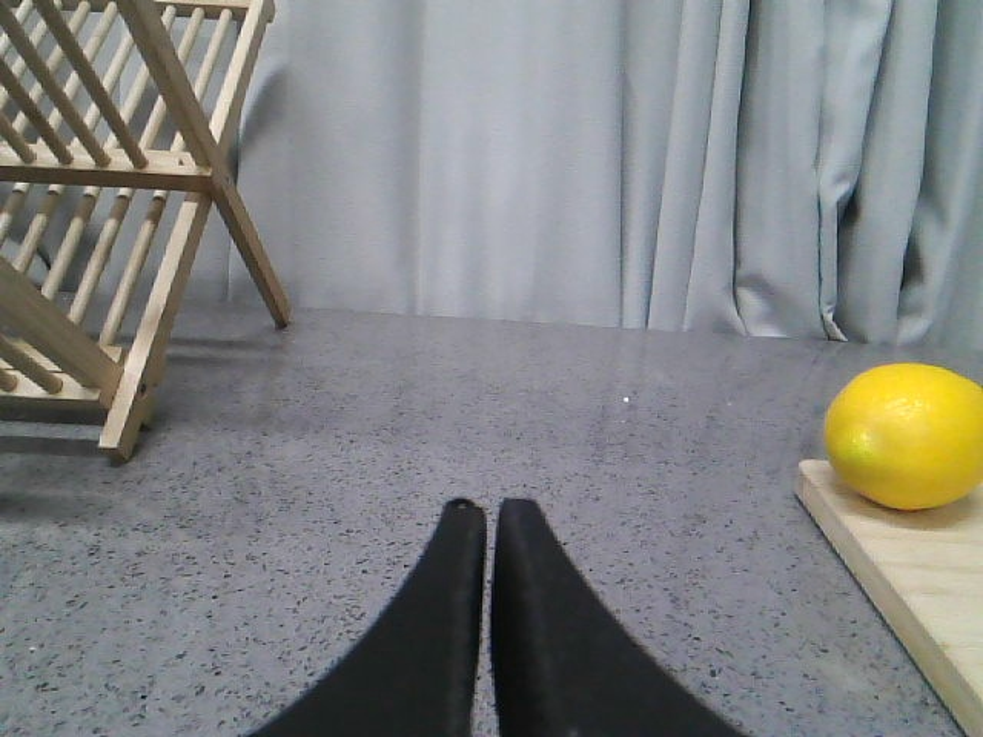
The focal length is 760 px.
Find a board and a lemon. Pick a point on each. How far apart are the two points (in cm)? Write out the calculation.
Board: pixel (916, 561), depth ≈ 30.8 cm
Lemon: pixel (906, 423), depth ≈ 32.4 cm
Offset across the image ≈ 5.4 cm
Depth offset = 32.4 - 30.8 = 1.6 cm
Total distance = sqrt(offset across the image^2 + depth offset^2) = sqrt(5.4^2 + 1.6^2) = 5.6 cm
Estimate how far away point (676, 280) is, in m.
0.706
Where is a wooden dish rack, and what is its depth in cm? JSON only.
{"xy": [125, 91], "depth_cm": 57.3}
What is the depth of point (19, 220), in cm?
50.8
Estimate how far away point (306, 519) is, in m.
0.351
